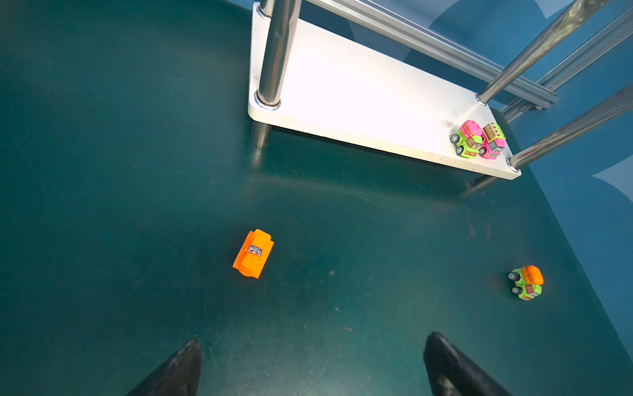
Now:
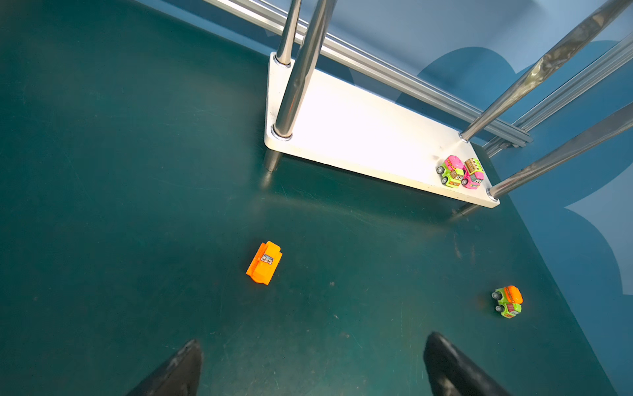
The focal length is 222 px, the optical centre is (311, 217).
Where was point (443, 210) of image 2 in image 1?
[456, 184]
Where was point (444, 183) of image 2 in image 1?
[459, 154]
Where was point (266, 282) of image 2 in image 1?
[256, 275]
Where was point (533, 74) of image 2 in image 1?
[571, 15]
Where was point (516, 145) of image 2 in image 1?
[540, 106]
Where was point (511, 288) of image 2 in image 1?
[531, 268]
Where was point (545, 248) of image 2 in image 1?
[567, 222]
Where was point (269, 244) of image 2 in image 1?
[257, 232]
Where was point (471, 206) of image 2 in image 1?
[487, 178]
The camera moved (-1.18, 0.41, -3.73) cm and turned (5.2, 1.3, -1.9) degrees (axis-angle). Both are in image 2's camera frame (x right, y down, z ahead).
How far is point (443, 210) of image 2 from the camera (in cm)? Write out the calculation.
Match in image 1: (456, 184)
Lens distortion: small
Without the rotation = (456, 184) rotated by (-5.2, -1.3, 1.9) degrees = (448, 209)
Disparity in x = 448 - 443 = 5 px, too small to triangulate
Depth by eye ≈ 48.5 cm
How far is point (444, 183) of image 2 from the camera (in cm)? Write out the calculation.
Match in image 1: (459, 154)
Lens distortion: small
Without the rotation = (459, 154) rotated by (-5.2, -1.3, 1.9) degrees = (451, 181)
Disparity in x = 451 - 444 = 7 px, too small to triangulate
Depth by eye ≈ 40.0 cm
